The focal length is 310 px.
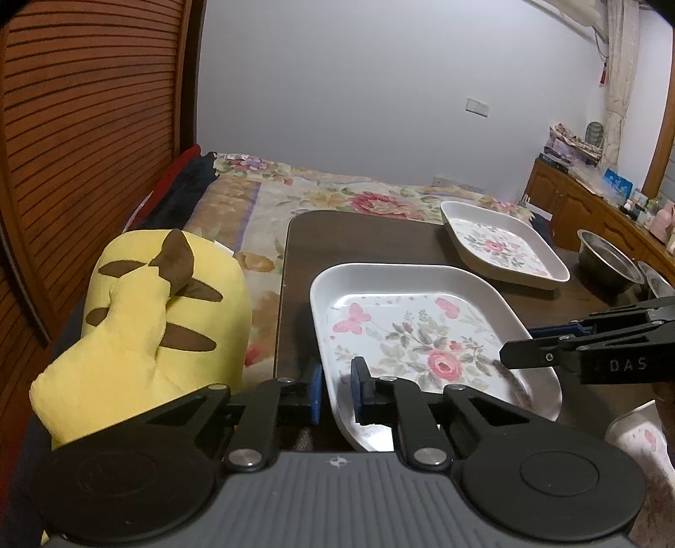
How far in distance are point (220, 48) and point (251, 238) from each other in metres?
1.566

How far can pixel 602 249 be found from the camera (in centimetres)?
36.6

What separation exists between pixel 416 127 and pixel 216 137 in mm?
1284

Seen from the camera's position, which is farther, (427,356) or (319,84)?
(319,84)

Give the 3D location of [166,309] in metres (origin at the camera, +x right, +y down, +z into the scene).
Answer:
(-0.181, 0.017, 0.293)

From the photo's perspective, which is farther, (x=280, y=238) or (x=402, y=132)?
(x=402, y=132)

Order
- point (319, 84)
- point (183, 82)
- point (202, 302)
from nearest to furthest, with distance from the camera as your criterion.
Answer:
point (202, 302) → point (183, 82) → point (319, 84)

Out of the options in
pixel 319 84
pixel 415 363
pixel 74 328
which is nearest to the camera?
pixel 415 363

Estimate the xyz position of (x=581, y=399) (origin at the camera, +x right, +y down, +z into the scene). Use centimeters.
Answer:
(18.8, 8.2, 18.0)

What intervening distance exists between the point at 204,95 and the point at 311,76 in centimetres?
68.2

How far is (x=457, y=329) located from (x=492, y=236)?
0.676 ft

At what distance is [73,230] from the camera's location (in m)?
0.437

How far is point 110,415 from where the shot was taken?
169 mm

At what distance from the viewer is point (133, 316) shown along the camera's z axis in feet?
0.767

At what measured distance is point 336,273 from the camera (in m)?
0.216

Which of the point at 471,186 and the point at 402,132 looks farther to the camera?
the point at 471,186

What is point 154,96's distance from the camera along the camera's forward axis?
0.614m

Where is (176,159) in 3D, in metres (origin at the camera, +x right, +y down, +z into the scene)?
(-0.523, -0.426, 0.841)

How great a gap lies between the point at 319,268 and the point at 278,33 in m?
1.872

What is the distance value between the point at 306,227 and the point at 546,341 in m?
0.233

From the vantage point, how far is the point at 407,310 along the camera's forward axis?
0.224m

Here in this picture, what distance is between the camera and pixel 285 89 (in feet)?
5.183

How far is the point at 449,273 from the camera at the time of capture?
0.242 m
